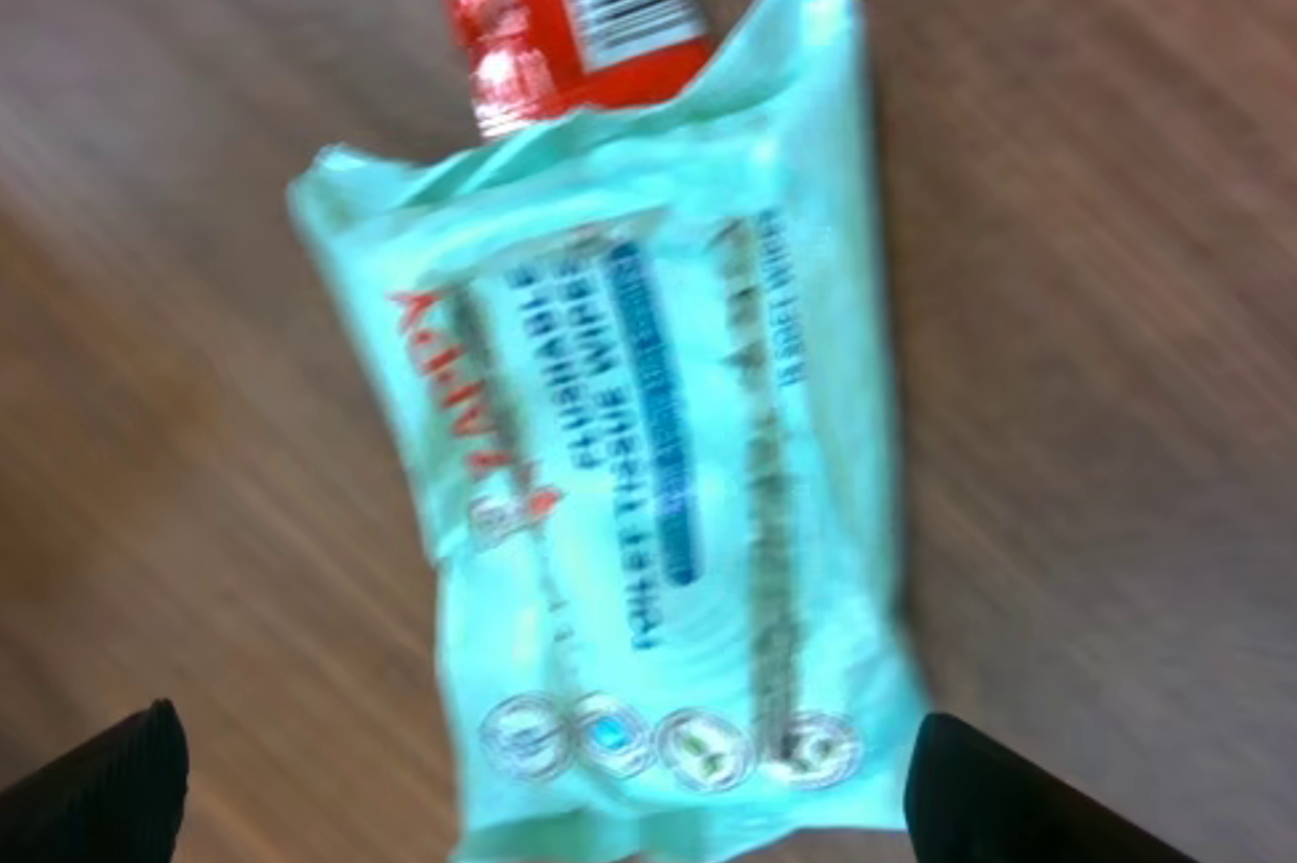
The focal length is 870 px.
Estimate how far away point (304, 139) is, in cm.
14.5
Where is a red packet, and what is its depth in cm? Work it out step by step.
Location: (581, 27)
Edges: (466, 49), (692, 1)
Apparent size = sqrt((692 - 466)**2 + (49 - 1)**2) = 231 px
Physical size ~ 3.3 cm
Depth = focal length * physical size / apparent size = 870 * 3.3 / 231 = 12.4 cm
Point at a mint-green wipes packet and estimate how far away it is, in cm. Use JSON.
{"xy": [611, 294], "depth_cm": 11.2}
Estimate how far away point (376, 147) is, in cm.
14.2
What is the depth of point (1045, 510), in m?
0.132
